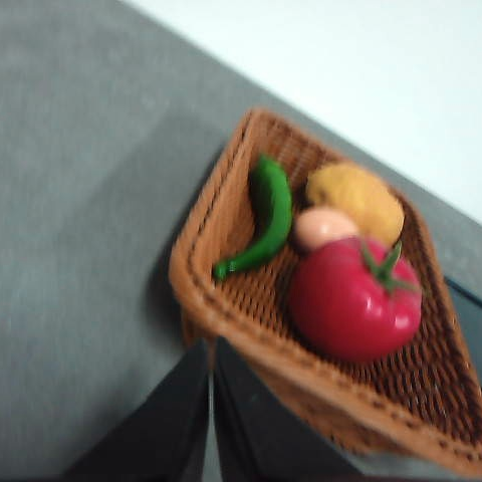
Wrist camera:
[request] Is the tool tip closer to the pale peach fruit at <321, 227> or the glossy red tomato? Reply in plain English.
[reply] closer: the glossy red tomato
[request] how far in front of the tool tip is the orange fruit at <356, 199>, along the approach
Report lengths in meters. Reply in plain English.
[reply] 0.272 metres forward.
[request] Distance, please: fingertips to the brown wicker basket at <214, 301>. Report lengths in meters. Reply in plain English.
[reply] Around 0.087 metres to the brown wicker basket.
[request] The orange fruit at <356, 199>: left or right of the hand? Reply in plain English.
[reply] The orange fruit at <356, 199>? right.
